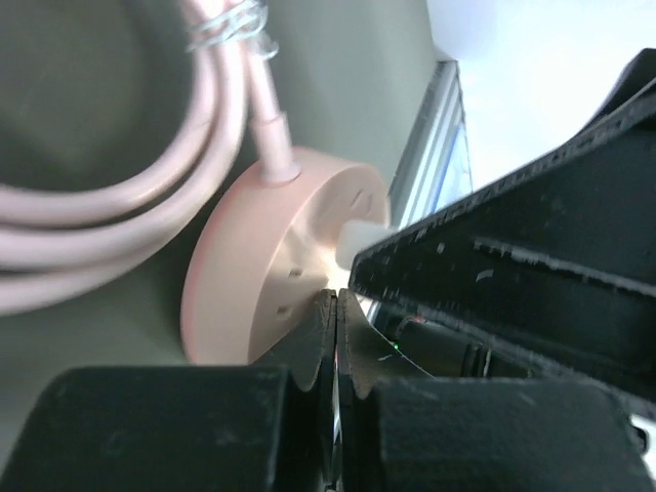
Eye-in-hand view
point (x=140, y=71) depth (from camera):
11.3 cm
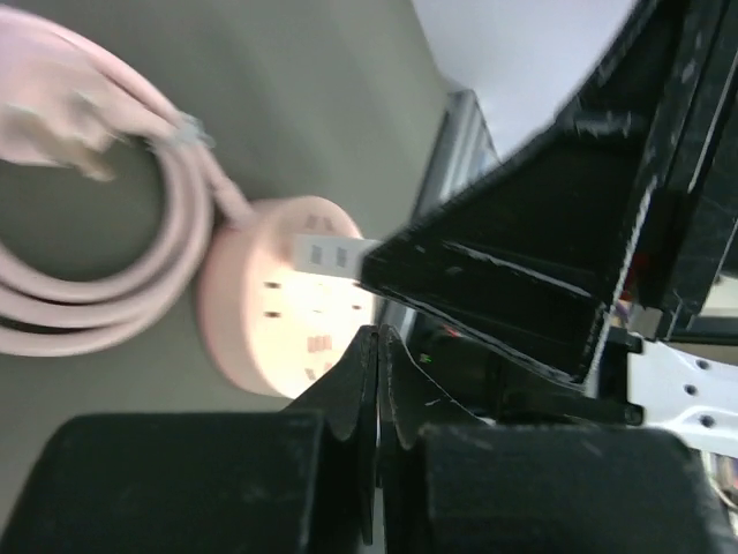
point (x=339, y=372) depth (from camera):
10.2 cm
